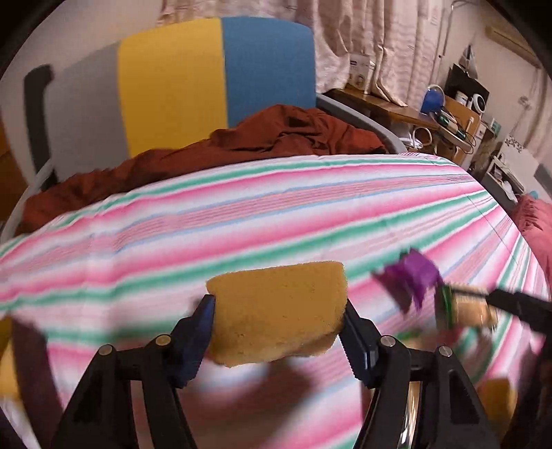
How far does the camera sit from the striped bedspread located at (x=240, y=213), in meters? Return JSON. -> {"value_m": 0.231}
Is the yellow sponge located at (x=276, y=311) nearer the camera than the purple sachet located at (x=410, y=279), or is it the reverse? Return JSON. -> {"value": "yellow sponge"}
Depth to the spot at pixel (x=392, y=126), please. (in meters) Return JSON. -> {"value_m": 0.796}
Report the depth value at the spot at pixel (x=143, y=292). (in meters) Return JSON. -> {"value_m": 0.160}
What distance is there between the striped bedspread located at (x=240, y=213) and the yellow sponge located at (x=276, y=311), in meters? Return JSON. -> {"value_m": 0.151}
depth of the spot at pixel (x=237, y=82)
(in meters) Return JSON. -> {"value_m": 0.588}
